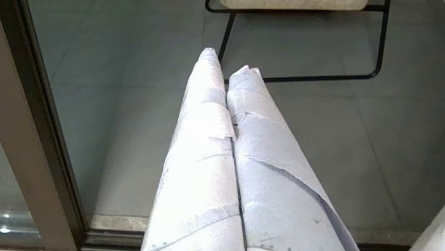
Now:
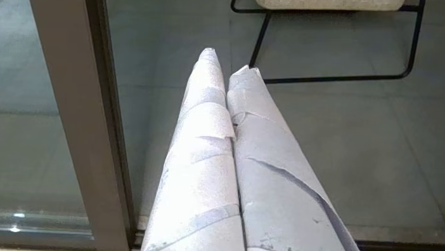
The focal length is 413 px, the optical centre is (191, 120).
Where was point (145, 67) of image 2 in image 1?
[114, 67]
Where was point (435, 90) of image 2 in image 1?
[403, 90]
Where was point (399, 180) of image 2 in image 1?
[358, 180]
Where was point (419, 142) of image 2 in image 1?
[382, 142]
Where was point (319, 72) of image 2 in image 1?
[288, 72]
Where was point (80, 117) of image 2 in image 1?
[8, 116]
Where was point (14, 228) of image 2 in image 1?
out of view
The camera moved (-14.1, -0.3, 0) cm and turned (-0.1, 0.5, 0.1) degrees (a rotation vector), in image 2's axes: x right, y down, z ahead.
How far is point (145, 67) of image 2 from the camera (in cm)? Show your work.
Match in image 1: (114, 67)
Lens distortion: small
Corrected for the turn = (114, 67) rotated by (0.1, -0.5, -0.1) degrees = (110, 66)
Parallax in x = 110 - 145 = -35 px
Pixels from centre = 110 - 191 = -81 px
Depth = (focal length * move right - pixels from centre * move ahead) / parallax = (413 * (-14.1) - (-81) * 0) / (-35) = (-5823.3 - 0) / (-35) = -5823.3 / (-35) = 166.4 cm
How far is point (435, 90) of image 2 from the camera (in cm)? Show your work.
Match in image 1: (403, 90)
Lens distortion: small
Corrected for the turn = (403, 90) rotated by (0.1, -0.5, -0.1) degrees = (398, 89)
Parallax in x = 398 - 435 = -37 px
Pixels from centre = 398 - 191 = 207 px
Depth = (focal length * move right - pixels from centre * move ahead) / parallax = (413 * (-14.1) - 207 * 0) / (-37) = (-5823.3 - 0) / (-37) = -5823.3 / (-37) = 157.4 cm
